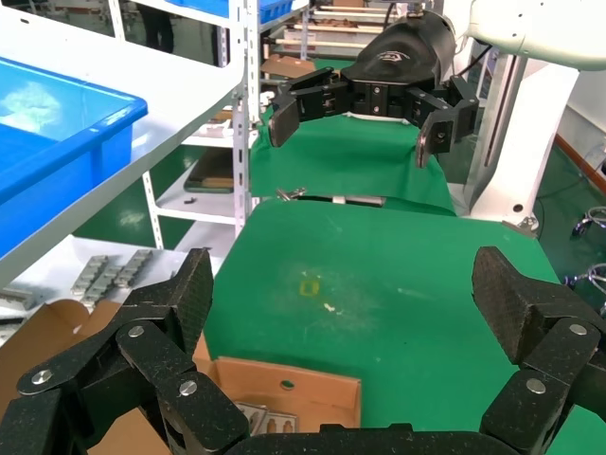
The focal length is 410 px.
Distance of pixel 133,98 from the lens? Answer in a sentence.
The distance from the camera to pixel 133,98 is 42.3 centimetres.
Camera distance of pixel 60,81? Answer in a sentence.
The distance from the camera to pixel 60,81 is 41.1 centimetres.
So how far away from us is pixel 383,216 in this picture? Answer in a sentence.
In this image, the depth of pixel 383,216 is roughly 89.4 centimetres.
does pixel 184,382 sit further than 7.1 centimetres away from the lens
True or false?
true
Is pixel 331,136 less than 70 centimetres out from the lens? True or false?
false
